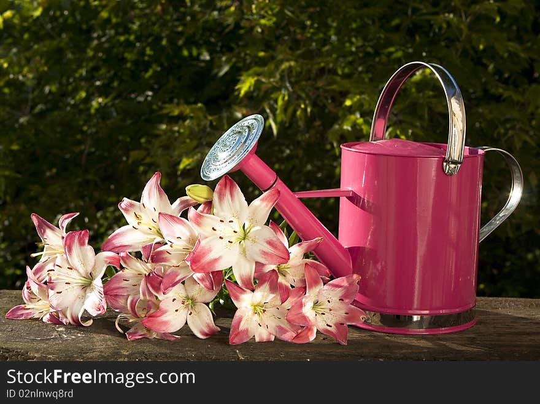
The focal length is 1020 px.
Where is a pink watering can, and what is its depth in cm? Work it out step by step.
Location: (392, 214)
Edge pixels: (245, 118), (475, 269)
Span in pixels = sqrt((475 - 245)^2 + (269 - 118)^2) = 275 px
True span: about 34.1 cm
Distance from the camera = focal length * true span / span in pixels = 1020 * 34.1 / 275 = 126.5 cm
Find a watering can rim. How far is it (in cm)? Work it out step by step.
Location: (391, 154)
Edge pixels: (340, 147), (483, 153)
Span in pixels = sqrt((483 - 340)^2 + (153 - 147)^2) = 143 px
True span: about 18.5 cm
Distance from the camera = focal length * true span / span in pixels = 1020 * 18.5 / 143 = 132.0 cm
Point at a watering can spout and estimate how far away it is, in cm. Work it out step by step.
Location: (267, 180)
Edge pixels: (223, 136), (351, 272)
Span in pixels = sqrt((351 - 223)^2 + (272 - 136)^2) = 187 px
True span: about 23.3 cm
Distance from the camera = focal length * true span / span in pixels = 1020 * 23.3 / 187 = 127.1 cm
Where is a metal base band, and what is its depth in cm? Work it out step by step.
Location: (418, 322)
Edge pixels: (357, 324), (475, 322)
Span in pixels = sqrt((475 - 357)^2 + (324 - 322)^2) = 118 px
True span: about 14.8 cm
Distance from the camera = focal length * true span / span in pixels = 1020 * 14.8 / 118 = 127.9 cm
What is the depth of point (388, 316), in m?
1.280
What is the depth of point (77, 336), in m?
1.272
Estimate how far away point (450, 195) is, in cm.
125.4
